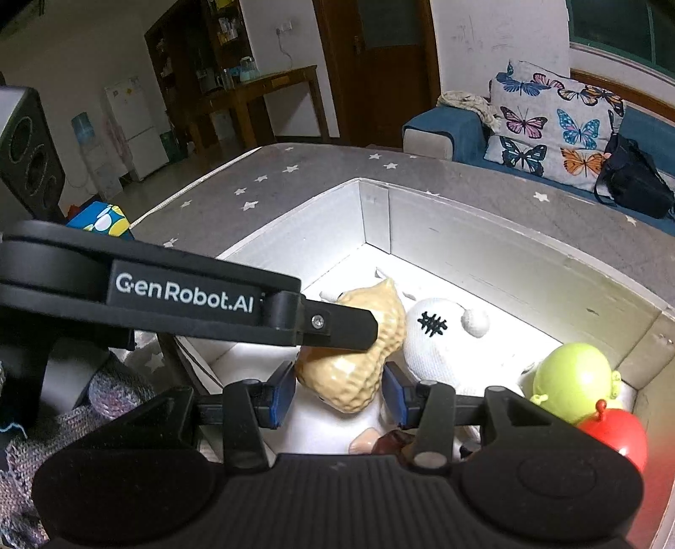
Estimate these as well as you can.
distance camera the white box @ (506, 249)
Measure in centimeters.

18.1 cm, roughly.

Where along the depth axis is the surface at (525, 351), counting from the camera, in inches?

It's 7.2 in away.

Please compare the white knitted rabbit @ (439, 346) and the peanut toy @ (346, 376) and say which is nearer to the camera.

the peanut toy

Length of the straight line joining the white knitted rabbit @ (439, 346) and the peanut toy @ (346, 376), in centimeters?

~5.3 cm

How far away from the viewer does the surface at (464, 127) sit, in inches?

39.7 in.

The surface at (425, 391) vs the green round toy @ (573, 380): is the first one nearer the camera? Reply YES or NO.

YES

